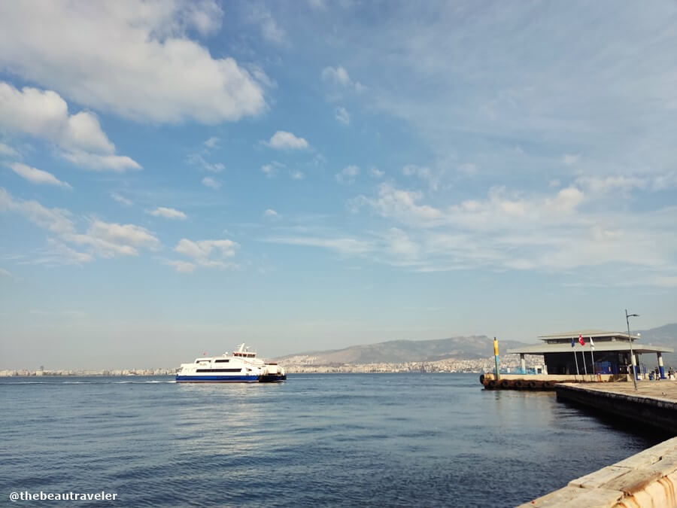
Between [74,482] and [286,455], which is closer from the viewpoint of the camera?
[74,482]

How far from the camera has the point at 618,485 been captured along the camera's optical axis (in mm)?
9367

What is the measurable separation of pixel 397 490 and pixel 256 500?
19.1ft

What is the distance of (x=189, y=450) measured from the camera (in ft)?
93.9

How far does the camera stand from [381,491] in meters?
18.8

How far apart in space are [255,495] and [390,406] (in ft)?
147

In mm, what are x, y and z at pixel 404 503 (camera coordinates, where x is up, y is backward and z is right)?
(-9403, -16953, 2478)

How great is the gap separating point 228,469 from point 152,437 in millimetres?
13599

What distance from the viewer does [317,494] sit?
18500 millimetres

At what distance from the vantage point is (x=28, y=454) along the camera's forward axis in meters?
27.9

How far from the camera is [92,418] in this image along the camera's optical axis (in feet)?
155

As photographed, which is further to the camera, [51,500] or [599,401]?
[599,401]

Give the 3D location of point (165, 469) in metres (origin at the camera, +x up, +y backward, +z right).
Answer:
(-11.12, -23.27, -8.96)

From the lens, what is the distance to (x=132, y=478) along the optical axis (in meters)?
21.5

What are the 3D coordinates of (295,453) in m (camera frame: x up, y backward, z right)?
(-12.06, -27.25, -2.57)

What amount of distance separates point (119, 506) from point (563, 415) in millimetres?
41064

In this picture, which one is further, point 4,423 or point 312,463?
point 4,423

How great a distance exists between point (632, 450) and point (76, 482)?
2931 centimetres

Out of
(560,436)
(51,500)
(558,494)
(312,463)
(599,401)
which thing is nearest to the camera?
(558,494)

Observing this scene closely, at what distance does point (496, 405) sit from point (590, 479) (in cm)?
5116

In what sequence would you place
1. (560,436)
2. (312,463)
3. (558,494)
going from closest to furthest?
(558,494) < (312,463) < (560,436)

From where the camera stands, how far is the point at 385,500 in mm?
17375

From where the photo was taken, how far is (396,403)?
64.4 meters
